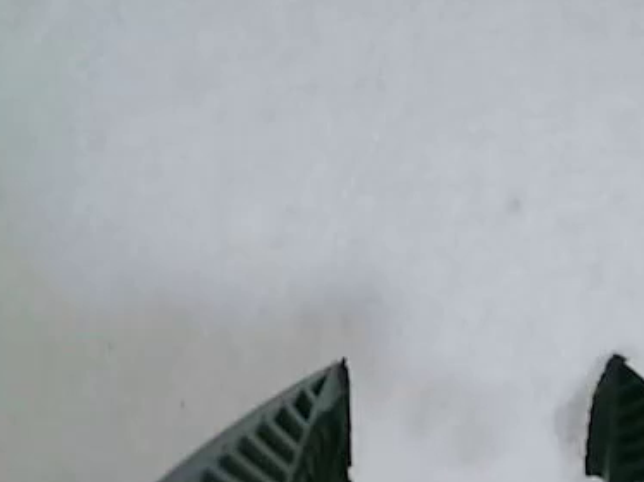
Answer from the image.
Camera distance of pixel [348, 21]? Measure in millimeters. 244 millimeters
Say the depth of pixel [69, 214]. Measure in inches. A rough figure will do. 8 inches
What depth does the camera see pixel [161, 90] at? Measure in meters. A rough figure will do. 0.23 meters
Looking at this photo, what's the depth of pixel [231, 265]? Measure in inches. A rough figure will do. 8 inches
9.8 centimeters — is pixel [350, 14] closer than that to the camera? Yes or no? no
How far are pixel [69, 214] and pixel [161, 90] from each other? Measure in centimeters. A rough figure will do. 5 centimeters
